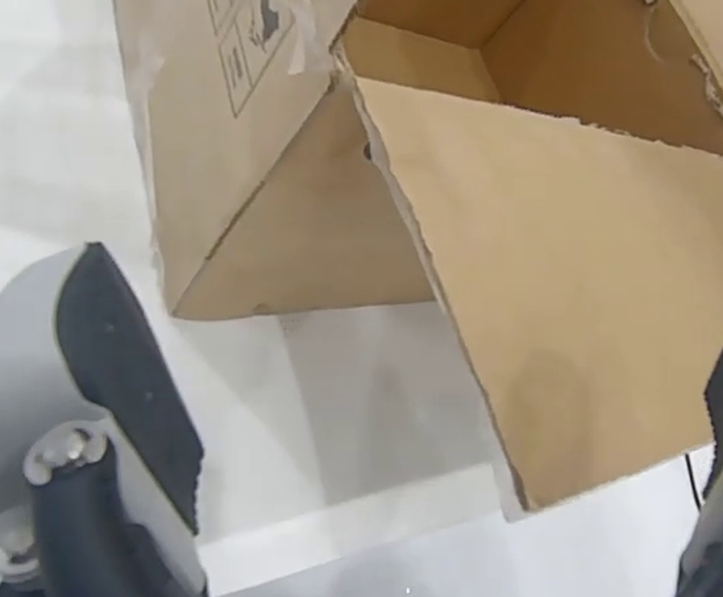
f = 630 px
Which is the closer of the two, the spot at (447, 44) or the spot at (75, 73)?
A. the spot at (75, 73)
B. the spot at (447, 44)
A.

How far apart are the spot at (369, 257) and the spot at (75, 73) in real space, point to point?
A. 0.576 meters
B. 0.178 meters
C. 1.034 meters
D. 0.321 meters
B.

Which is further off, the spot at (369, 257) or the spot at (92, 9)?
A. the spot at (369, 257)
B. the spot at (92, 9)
B.

